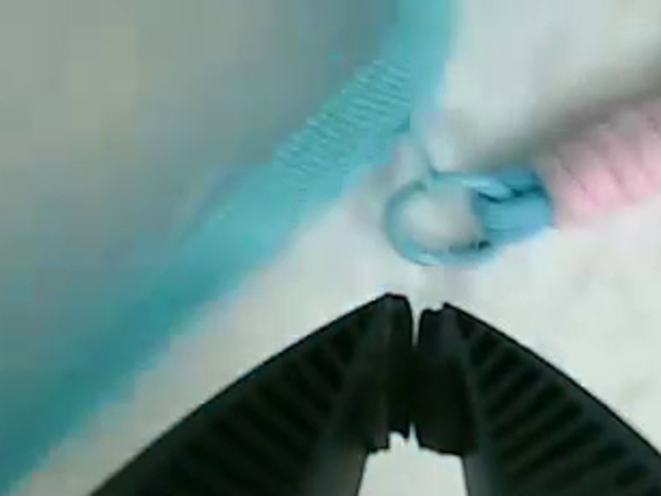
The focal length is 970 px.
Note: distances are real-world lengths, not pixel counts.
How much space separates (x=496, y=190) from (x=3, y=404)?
0.349 ft

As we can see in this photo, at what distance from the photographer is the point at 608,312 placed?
0.588 feet

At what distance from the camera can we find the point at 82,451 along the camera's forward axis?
0.206 meters

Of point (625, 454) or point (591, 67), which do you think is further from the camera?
point (591, 67)

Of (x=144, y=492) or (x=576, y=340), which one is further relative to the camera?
(x=576, y=340)

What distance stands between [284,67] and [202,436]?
0.086m

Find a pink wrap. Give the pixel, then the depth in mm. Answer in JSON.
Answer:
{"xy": [627, 155], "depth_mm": 168}

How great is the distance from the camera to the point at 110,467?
0.206 meters

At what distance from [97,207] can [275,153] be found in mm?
36

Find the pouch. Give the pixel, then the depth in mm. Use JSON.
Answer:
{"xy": [80, 5], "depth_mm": 180}

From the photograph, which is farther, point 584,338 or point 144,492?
point 584,338

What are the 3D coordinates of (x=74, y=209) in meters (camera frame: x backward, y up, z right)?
(-0.191, 0.007, -0.048)

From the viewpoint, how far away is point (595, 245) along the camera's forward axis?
0.583ft

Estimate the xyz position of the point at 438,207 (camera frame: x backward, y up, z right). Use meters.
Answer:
(-0.181, 0.008, 0.020)

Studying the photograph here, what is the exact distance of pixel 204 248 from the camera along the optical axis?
7.41 inches

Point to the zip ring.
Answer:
(441, 217)

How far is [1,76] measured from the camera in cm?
18.6

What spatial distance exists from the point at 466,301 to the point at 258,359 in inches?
1.68

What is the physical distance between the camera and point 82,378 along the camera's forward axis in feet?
0.656

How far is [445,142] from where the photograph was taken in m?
0.177
